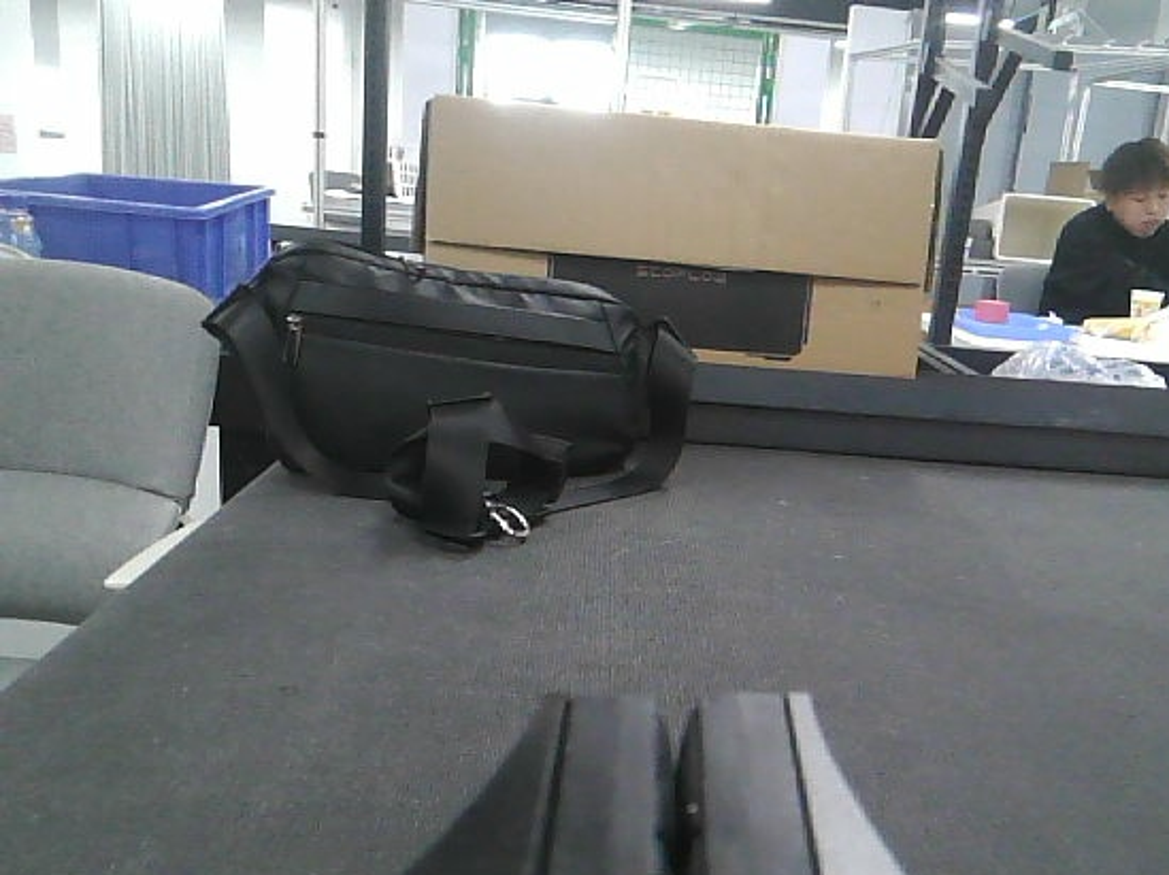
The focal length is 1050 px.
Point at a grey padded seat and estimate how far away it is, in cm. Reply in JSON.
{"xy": [84, 424], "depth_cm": 110.3}
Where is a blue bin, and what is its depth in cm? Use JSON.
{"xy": [128, 224], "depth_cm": 132.0}
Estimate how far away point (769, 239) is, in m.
0.927
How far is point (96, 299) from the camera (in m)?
1.112
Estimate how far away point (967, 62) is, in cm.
159.3
